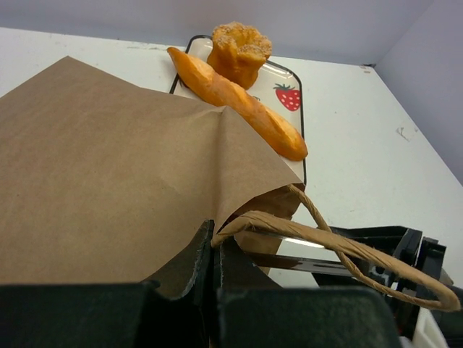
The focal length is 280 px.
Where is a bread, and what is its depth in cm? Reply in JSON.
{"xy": [241, 50], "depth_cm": 51.6}
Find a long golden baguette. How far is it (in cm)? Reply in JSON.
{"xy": [218, 90], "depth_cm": 49.3}
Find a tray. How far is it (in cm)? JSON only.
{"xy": [277, 87], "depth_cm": 63.0}
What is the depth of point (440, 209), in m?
0.610
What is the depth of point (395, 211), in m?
0.555
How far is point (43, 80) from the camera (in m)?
0.397
